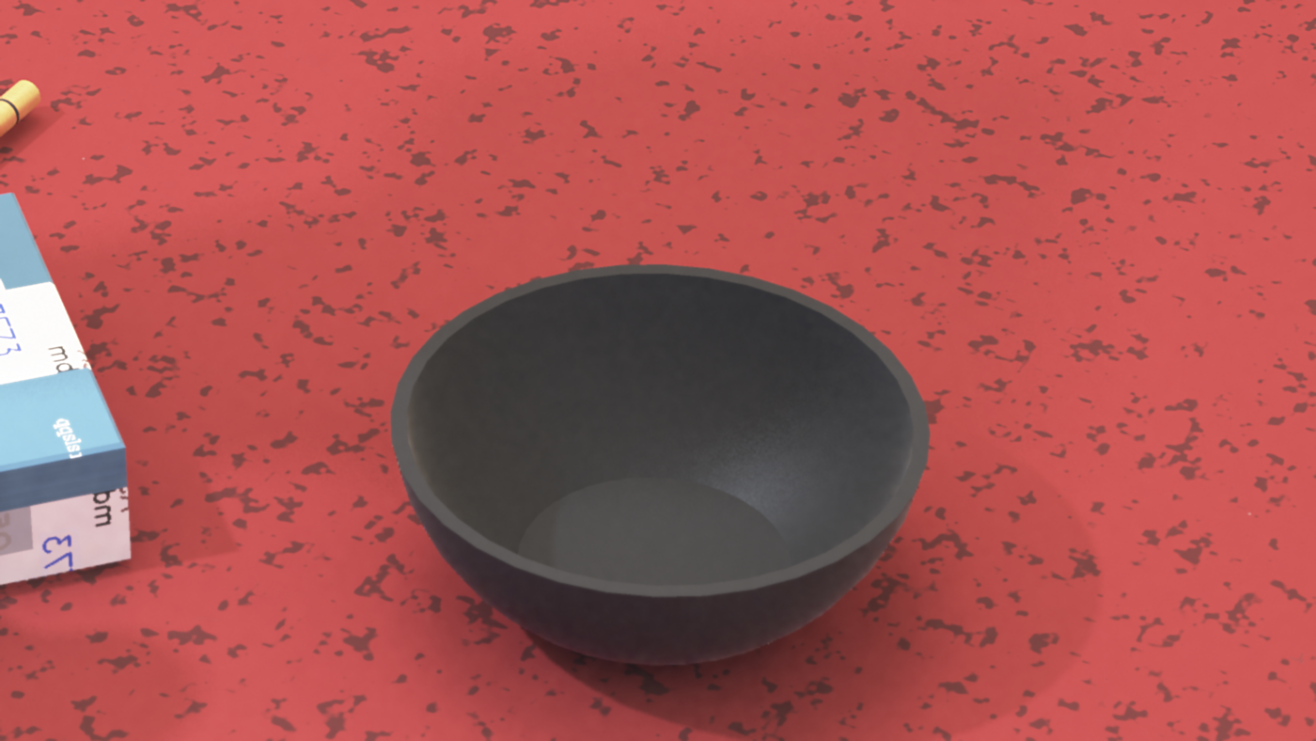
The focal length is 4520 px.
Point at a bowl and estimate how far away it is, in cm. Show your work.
Pixel: (658, 457)
Edge pixels: (398, 464), (926, 464)
Apparent size = 926 − 398 = 528 px
True size ≈ 9.6 cm
Depth = focal length × true size / apparent size = 4520 × 9.6 / 528 = 82.2 cm
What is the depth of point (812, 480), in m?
0.856
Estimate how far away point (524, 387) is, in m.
0.861
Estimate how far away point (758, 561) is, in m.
0.848
